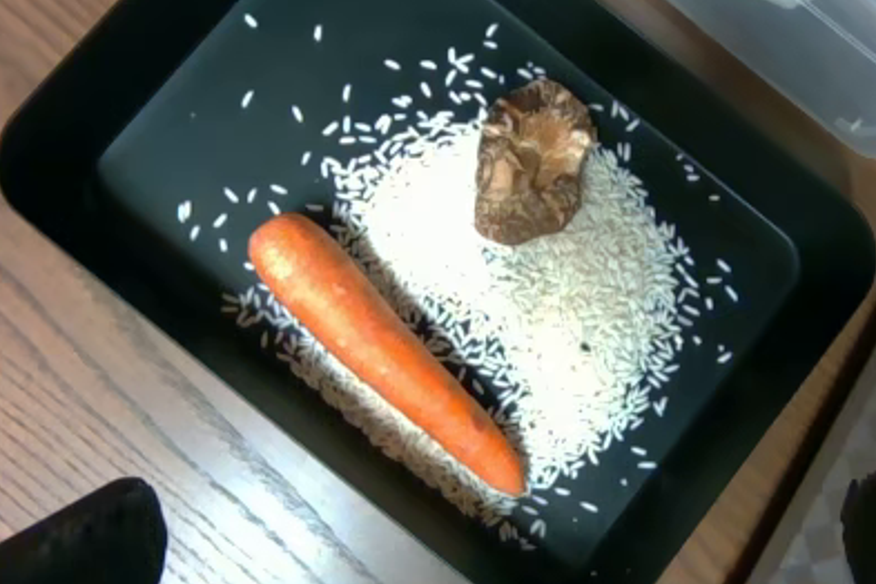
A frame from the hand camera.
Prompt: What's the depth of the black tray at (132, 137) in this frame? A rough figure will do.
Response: 28 centimetres

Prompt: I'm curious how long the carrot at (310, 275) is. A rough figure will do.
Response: 13 centimetres

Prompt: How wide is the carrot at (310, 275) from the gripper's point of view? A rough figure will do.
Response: 2 centimetres

